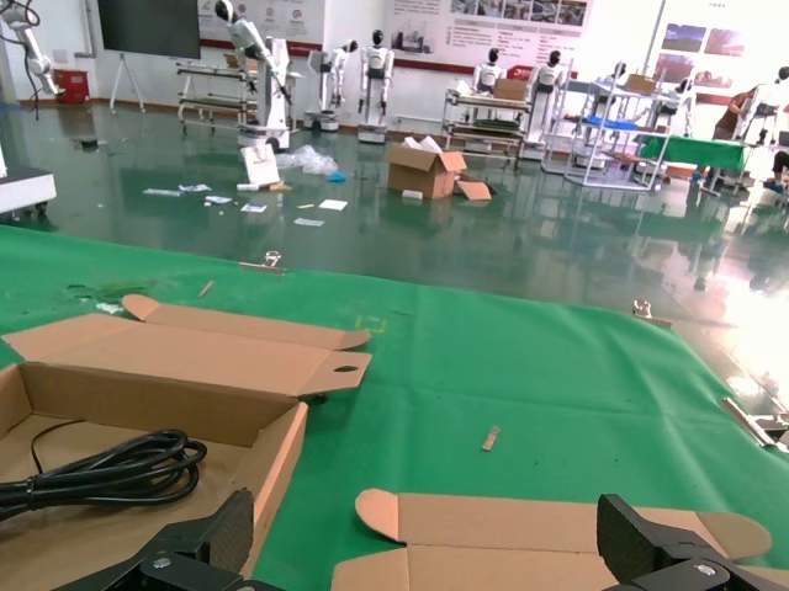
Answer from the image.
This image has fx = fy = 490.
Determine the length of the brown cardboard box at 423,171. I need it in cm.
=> It's about 57.0 cm long.
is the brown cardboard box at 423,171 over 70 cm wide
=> no
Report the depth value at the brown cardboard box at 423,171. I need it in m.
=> It's 4.089 m away.
